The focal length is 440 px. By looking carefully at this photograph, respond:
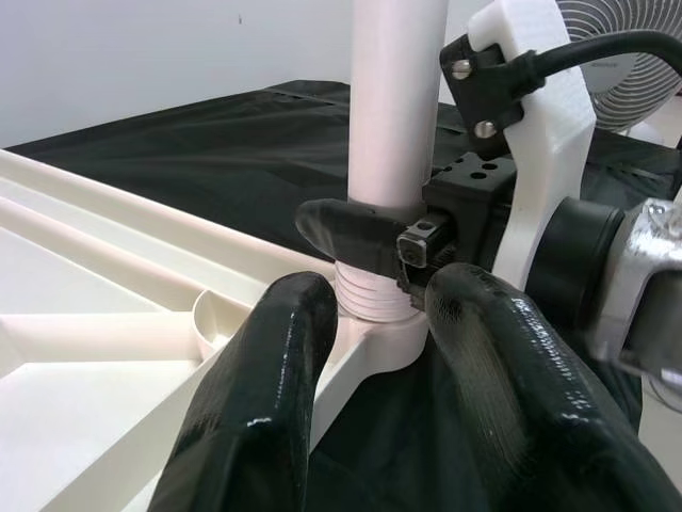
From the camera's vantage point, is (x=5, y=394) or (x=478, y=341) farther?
(x=5, y=394)

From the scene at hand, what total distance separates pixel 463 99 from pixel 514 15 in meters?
0.025

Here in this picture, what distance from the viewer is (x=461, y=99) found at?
0.129m

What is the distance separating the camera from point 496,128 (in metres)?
0.128

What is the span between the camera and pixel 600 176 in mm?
550

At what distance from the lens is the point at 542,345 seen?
0.208ft

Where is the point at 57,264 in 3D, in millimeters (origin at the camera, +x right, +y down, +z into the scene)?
(-200, 6, 298)

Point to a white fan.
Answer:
(610, 73)

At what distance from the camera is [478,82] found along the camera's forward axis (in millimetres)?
122

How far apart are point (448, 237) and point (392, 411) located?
11.1 cm

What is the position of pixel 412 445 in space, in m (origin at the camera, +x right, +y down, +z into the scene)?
(0.034, 0.096, 0.215)

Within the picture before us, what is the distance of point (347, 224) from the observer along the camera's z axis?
184mm

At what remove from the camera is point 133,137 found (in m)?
0.563

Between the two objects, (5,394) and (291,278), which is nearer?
(291,278)

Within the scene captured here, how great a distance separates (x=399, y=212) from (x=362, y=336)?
2.62 inches

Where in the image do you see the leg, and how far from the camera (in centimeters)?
(394,107), 17.0 centimeters

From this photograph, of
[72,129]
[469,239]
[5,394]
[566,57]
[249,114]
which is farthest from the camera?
[249,114]

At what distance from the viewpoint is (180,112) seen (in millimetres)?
657

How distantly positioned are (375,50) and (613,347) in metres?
0.132
